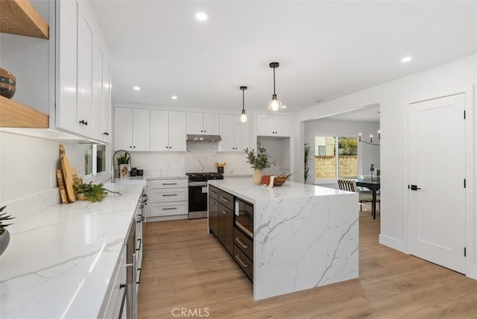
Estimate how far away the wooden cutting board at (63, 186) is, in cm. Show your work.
Edge pixels: (57, 169), (65, 204)
Actual size ≈ 27.5 cm
Size in pixels = √((65 − 57)² + (204 − 169)²) = 36 px
Focal length ≈ 240 px
Distance = focal length × actual size ÷ size in pixels = 240 × 27.5 ÷ 36 = 183.3 cm
